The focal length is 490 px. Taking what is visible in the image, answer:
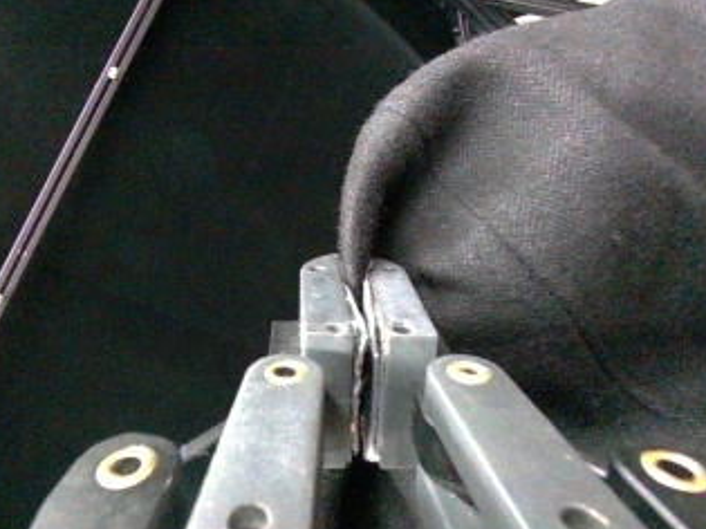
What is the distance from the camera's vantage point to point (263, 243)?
1.300 meters

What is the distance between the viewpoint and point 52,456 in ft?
3.566

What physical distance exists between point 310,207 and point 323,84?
0.341m

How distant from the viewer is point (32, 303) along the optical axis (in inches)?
39.93

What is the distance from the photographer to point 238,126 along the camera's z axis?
1225 millimetres

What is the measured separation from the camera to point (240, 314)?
4.236 feet

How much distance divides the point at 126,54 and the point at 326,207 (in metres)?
0.631

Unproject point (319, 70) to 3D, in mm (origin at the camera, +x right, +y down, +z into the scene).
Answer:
(-94, -531, 1330)

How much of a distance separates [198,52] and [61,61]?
0.308 meters

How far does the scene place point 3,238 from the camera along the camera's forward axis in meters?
0.958

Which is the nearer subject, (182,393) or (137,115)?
(137,115)

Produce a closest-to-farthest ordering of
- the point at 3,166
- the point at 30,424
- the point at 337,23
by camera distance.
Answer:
the point at 3,166 → the point at 30,424 → the point at 337,23

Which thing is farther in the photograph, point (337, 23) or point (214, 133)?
point (337, 23)

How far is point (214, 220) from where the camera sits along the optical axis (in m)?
1.220

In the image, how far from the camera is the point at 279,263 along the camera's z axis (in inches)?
52.54

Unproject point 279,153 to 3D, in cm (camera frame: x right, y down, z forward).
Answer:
(-20.1, -29.8, 129.6)

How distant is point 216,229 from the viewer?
1.226m

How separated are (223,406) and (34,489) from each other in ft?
1.566

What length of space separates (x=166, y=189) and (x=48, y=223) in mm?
273

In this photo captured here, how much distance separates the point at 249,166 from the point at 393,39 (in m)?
0.589

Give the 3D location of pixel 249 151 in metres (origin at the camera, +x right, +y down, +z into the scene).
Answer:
(-0.270, -0.295, 1.251)

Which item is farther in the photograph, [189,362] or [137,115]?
[189,362]

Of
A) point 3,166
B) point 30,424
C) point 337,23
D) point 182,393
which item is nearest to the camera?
point 3,166
